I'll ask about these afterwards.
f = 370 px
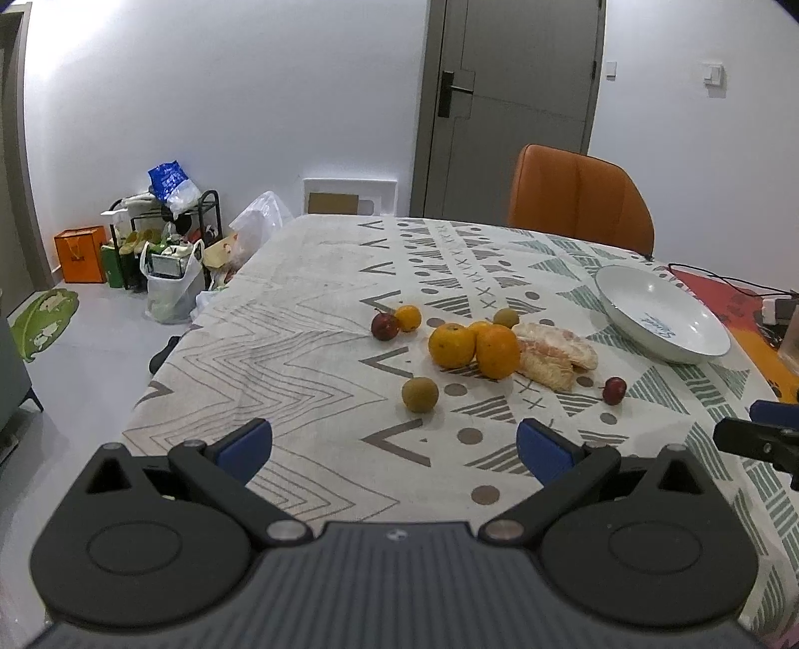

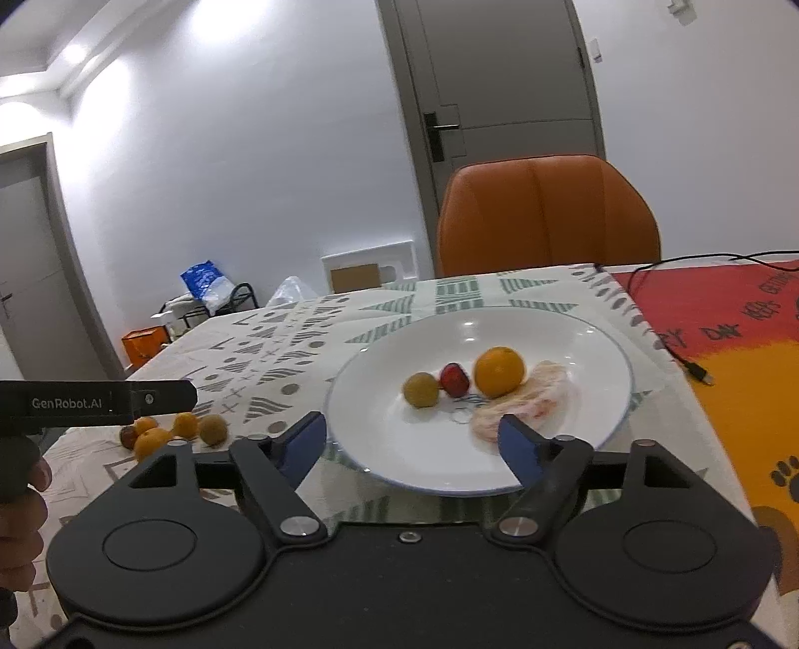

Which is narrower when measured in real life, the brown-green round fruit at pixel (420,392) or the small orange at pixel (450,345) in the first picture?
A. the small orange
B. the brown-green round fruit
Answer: B. the brown-green round fruit
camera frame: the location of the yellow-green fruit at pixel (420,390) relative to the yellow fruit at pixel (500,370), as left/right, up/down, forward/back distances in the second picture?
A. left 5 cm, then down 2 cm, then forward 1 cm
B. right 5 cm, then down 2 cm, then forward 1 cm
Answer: A. left 5 cm, then down 2 cm, then forward 1 cm
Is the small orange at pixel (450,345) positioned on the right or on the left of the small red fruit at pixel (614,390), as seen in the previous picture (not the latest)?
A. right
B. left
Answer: B. left
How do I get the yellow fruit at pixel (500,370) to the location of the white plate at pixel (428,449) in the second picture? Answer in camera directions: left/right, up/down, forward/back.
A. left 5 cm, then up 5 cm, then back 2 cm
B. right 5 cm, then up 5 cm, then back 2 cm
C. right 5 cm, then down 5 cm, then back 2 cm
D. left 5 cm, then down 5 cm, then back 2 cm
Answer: D. left 5 cm, then down 5 cm, then back 2 cm
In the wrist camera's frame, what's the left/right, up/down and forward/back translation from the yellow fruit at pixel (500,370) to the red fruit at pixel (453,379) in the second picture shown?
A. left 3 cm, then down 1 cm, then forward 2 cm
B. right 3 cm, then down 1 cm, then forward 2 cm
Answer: A. left 3 cm, then down 1 cm, then forward 2 cm
